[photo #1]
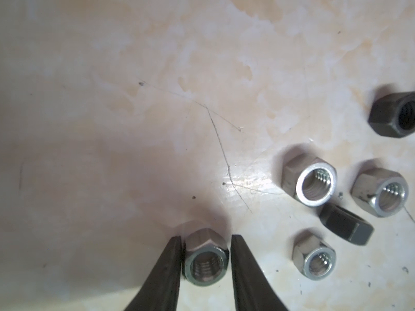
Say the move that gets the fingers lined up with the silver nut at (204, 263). Go 0.1 in right and 0.4 in down.
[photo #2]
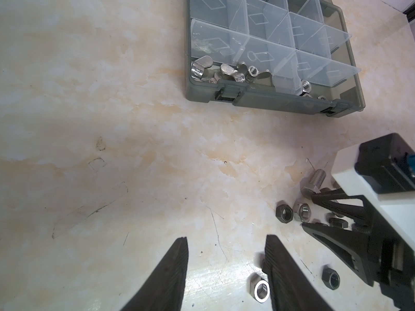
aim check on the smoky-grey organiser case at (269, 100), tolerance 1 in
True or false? False
